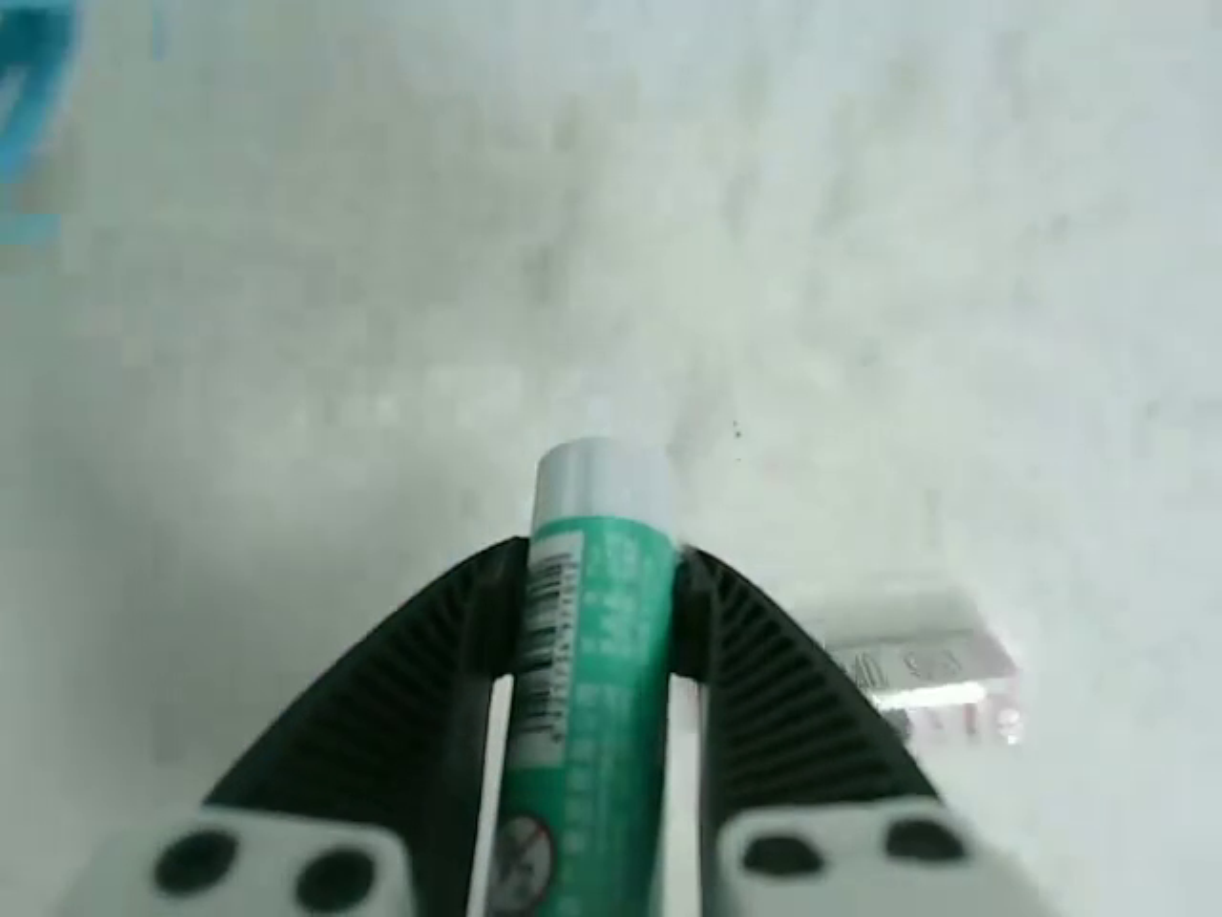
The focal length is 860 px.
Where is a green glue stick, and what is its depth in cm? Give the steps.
Location: (592, 705)
Opposite edges: (514, 675), (668, 684)
Apparent size = √((668 − 514)² + (684 − 675)²) = 154 px
Actual size ≈ 2.0 cm
Depth = focal length × actual size / apparent size = 860 × 2.0 / 154 = 11.2 cm
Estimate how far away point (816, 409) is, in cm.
16.7
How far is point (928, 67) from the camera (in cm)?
15.2
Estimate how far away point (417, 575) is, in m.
0.179
